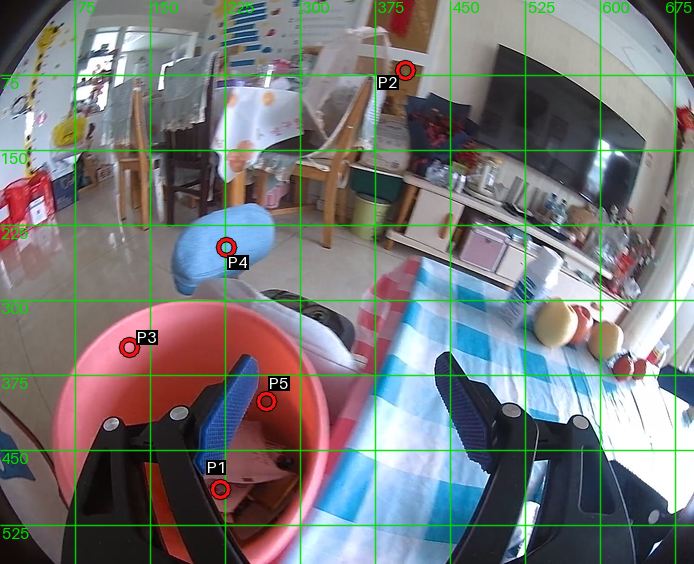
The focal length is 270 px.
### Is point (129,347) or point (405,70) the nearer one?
point (129,347)

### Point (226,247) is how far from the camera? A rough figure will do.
18 inches

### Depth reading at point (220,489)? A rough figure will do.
7 inches

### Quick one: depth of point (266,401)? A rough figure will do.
10 inches

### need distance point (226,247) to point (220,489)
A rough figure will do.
15 inches

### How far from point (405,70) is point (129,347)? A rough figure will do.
70 inches

